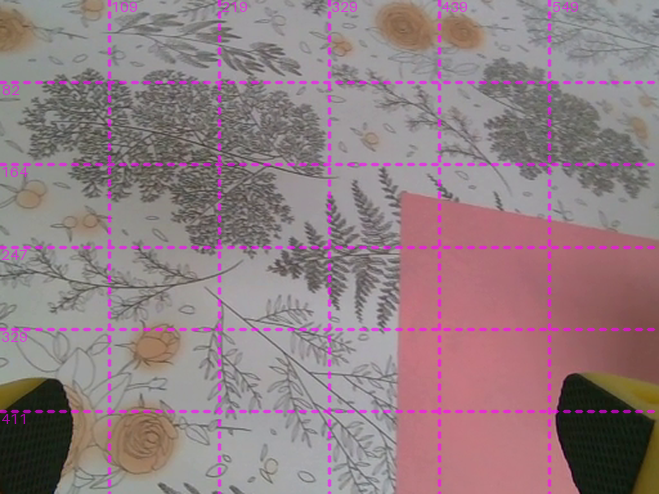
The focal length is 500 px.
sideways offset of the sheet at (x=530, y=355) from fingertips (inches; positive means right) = +5
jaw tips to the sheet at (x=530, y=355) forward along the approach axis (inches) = 5
